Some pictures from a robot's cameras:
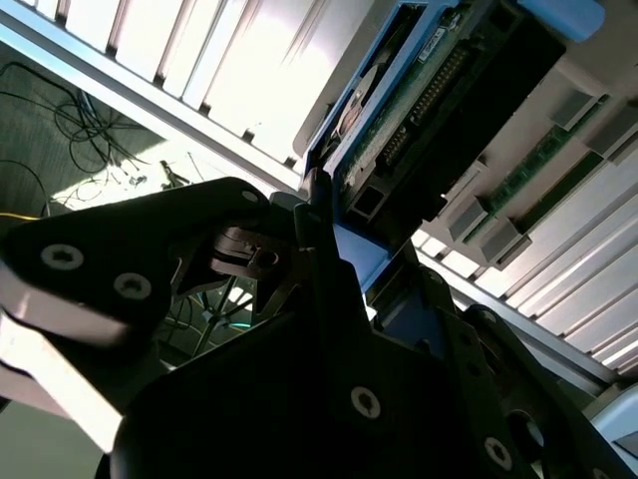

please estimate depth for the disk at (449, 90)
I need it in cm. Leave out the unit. 11.2
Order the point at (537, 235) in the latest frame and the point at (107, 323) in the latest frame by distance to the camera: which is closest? point at (107, 323) in the latest frame
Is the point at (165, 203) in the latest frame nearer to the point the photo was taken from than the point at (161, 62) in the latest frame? yes
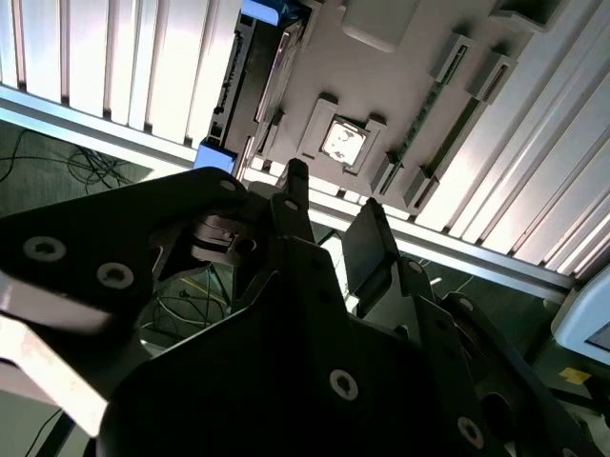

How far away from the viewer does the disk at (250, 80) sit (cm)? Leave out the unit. 18.2
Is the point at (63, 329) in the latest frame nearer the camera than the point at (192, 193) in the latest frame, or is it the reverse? point at (63, 329) in the latest frame
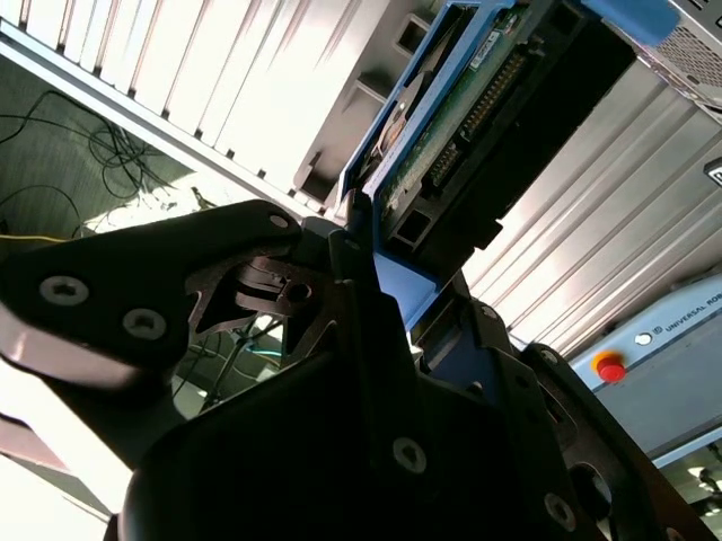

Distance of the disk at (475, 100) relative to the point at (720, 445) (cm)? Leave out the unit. 224.6
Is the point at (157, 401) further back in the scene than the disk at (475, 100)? no
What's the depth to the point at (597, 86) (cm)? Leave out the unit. 10.5
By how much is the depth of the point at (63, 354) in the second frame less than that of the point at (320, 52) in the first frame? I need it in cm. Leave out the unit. 22.1
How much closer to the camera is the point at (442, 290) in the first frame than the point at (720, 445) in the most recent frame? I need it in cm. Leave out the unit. 160.6
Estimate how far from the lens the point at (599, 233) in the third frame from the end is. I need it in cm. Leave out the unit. 33.4
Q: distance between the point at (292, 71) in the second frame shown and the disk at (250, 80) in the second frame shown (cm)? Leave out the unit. 14.9
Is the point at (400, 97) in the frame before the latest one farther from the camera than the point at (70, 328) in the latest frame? yes
